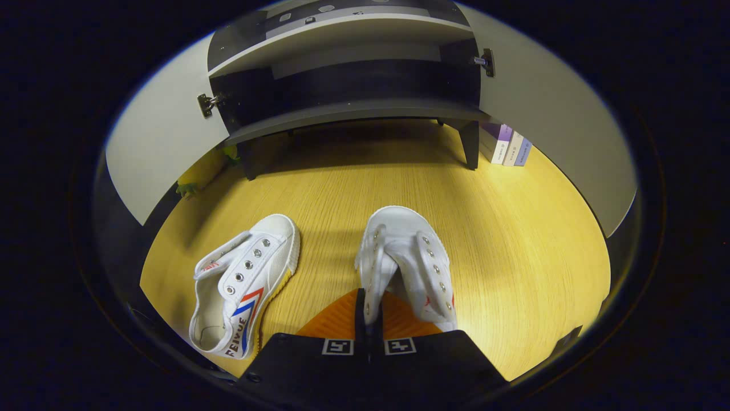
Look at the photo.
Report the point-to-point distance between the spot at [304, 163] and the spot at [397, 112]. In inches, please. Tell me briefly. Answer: Looks like 9.1 in.
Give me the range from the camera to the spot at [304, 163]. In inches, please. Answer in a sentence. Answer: It's roughly 14.2 in from the lens.
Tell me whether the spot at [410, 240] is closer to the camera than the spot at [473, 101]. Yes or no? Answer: yes
